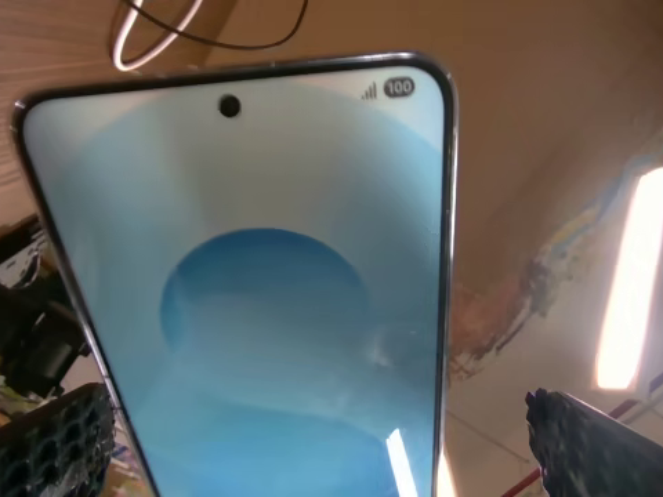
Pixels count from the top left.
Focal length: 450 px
1. Should the hand be moved left or right to match up with the phone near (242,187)?
Left.
2. What's the depth of the phone in this frame? Answer in m.
About 0.076 m.
3. What is the vertical displacement of the phone from the gripper axis in the gripper frame? Answer in m.
0.048 m up.
